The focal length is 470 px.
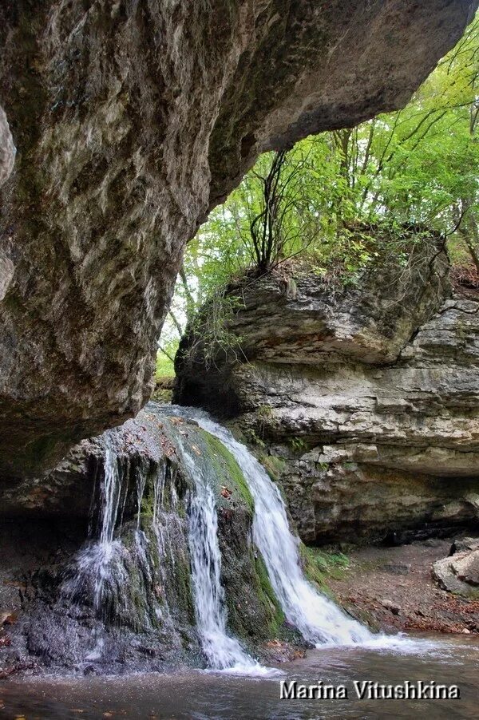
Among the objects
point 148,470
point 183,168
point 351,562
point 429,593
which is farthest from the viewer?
point 351,562

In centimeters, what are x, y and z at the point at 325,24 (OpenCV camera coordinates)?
(71, -277, 390)

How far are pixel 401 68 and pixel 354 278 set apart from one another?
544cm

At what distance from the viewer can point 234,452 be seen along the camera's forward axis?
878 cm

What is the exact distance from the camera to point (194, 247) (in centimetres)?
1334

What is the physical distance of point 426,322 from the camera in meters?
10.9

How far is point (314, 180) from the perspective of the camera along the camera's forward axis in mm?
9031

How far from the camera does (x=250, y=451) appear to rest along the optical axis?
9.45 metres

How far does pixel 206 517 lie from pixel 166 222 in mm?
4474

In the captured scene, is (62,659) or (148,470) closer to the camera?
(62,659)

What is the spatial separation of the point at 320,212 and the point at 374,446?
515cm

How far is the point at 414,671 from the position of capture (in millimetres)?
4855

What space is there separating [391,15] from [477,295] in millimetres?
8573

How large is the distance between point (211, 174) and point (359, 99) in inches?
80.3

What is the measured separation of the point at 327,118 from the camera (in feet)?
17.8

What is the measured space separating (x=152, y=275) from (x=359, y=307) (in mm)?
7210

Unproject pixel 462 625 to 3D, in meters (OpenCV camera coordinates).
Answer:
(3.63, 4.32, 7.68)

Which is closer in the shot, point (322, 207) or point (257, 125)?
point (257, 125)

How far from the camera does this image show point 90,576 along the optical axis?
219 inches

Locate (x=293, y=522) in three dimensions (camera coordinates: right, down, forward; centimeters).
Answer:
(101, 305, 886)

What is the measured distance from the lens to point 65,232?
2650 millimetres

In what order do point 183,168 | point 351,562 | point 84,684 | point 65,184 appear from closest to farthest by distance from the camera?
1. point 65,184
2. point 183,168
3. point 84,684
4. point 351,562

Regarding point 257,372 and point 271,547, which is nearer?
point 271,547
